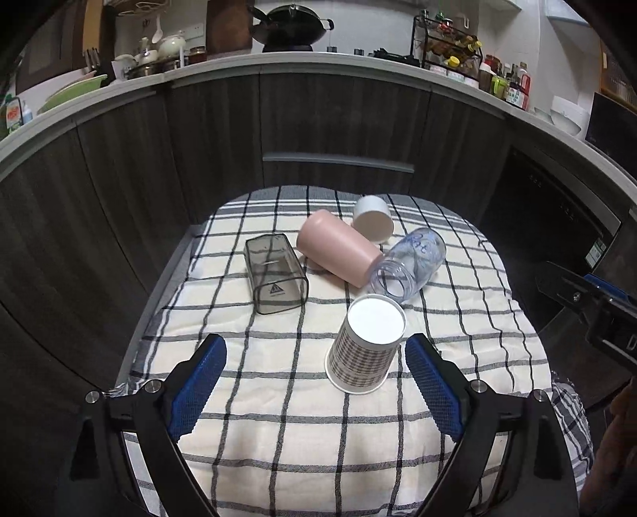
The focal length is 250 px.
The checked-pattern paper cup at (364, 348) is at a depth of 18.6 cm.
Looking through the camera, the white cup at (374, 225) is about 38.0 cm away.
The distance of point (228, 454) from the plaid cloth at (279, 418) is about 6.7 cm.
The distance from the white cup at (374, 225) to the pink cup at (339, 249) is 10.2 cm.
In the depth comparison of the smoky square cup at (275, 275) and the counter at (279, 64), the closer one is the smoky square cup.
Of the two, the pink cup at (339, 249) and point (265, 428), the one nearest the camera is point (265, 428).
